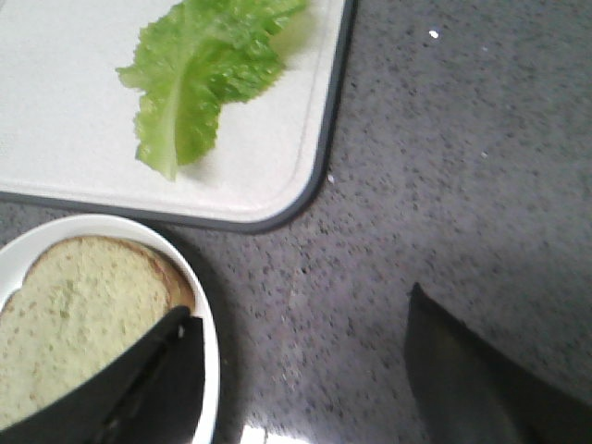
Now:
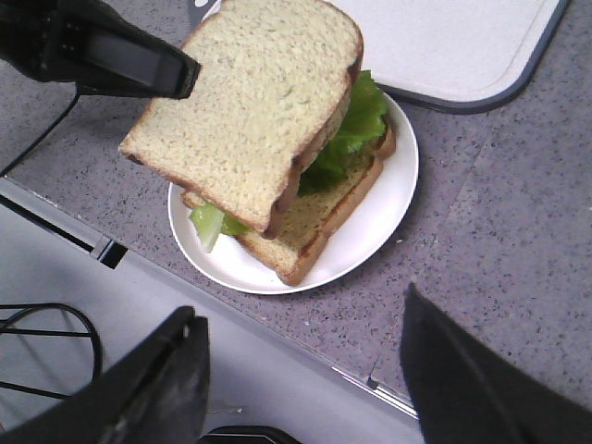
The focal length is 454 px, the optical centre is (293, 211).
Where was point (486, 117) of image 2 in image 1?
[289, 231]
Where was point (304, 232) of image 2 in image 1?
out of view
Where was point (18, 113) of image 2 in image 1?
out of view
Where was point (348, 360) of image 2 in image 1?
out of view
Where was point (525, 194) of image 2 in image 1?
[353, 335]
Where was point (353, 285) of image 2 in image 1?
out of view
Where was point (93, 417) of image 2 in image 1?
on the gripper
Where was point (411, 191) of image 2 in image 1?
[214, 384]
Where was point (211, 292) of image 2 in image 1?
out of view
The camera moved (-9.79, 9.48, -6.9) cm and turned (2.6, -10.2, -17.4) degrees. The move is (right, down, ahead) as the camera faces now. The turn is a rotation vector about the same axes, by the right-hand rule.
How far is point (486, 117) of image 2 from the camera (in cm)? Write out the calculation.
Same point in image 1: (289, 231)
Lens distortion: small
With the camera's turn undone = (289, 231) rotated by (-2.6, 10.2, 17.4) degrees = (360, 262)
Parallax in y = 262 − 117 = 145 px
Pixels from centre = 262 − 211 = 51 px
Depth = (focal length × move down − pixels from centre × move ahead) ÷ parallax = (454 × 9.48 − 51 × (-6.9)) ÷ 145 = (4303.92 − (-351.9)) ÷ 145 = 4655.82 ÷ 145 = 32.1 cm
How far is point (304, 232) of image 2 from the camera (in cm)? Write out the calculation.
Same point in image 1: out of view, so can't triangulate
Estimated depth ≈ 29.4 cm
